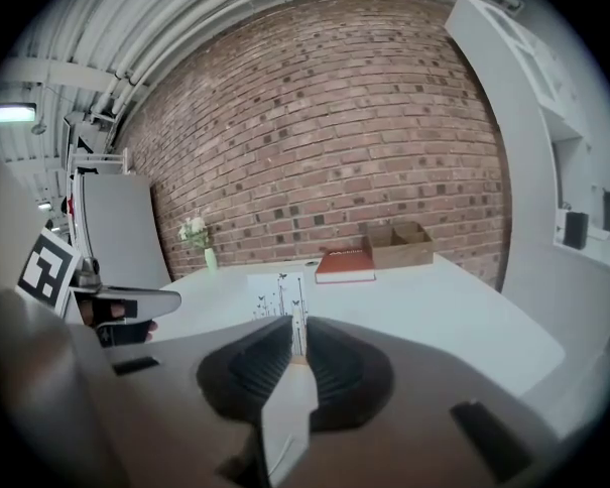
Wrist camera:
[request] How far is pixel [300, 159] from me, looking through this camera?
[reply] 0.598 m
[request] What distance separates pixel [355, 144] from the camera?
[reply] 0.534 m
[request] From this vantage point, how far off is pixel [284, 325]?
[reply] 0.099 m
